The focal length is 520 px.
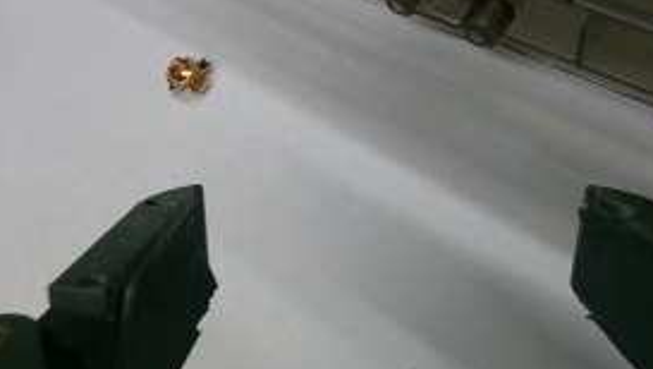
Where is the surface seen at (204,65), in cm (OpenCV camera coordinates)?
(-4.2, -4.1, 18.4)

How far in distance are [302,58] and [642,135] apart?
0.337 ft

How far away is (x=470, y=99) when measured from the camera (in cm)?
14.7

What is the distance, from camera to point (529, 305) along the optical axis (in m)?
0.12

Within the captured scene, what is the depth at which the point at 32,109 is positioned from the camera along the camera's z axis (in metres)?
0.22

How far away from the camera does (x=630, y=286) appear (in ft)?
0.26

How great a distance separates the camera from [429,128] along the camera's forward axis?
14.8 cm

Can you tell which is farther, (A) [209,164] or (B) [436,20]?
(A) [209,164]

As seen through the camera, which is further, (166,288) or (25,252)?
(25,252)

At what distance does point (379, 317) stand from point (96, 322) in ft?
0.28

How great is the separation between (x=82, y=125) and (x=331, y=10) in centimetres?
10.5

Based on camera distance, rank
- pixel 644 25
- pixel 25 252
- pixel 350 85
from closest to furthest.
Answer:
1. pixel 644 25
2. pixel 350 85
3. pixel 25 252

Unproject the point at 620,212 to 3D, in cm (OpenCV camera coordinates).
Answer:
(4.8, 0.4, 8.2)

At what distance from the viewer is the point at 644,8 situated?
10.2 centimetres

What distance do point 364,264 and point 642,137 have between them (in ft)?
0.26

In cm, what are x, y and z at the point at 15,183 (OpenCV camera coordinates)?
(-12.0, 0.0, 20.5)

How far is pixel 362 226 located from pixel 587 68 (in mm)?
73

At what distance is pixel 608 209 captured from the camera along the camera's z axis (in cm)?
8.4

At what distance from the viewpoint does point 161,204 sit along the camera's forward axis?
8.8 cm

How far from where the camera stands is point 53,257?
186 millimetres

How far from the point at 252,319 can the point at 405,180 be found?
59mm

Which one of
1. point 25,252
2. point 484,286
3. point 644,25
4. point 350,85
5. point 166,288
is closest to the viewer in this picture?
point 166,288

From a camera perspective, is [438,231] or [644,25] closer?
[644,25]
